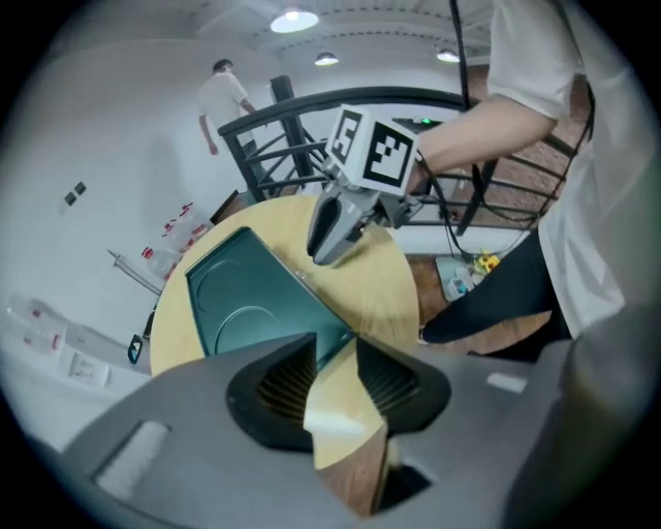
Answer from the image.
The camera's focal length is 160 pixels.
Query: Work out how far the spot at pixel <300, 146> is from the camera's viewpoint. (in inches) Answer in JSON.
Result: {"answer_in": 25.8}
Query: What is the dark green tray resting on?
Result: A round wooden table
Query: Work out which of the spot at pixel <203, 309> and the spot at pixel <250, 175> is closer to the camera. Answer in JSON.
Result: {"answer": "spot at pixel <203, 309>"}
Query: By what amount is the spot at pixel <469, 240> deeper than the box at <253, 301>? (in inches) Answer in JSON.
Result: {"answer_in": 30.5}
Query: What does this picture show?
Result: A fisheye view from a gripper shows a round wooden table with a dark green tray on it, another gripper with black-and-white markers held by a person, and someone else in the background near a black railing.
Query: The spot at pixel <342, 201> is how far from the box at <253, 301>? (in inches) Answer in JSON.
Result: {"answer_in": 6.6}
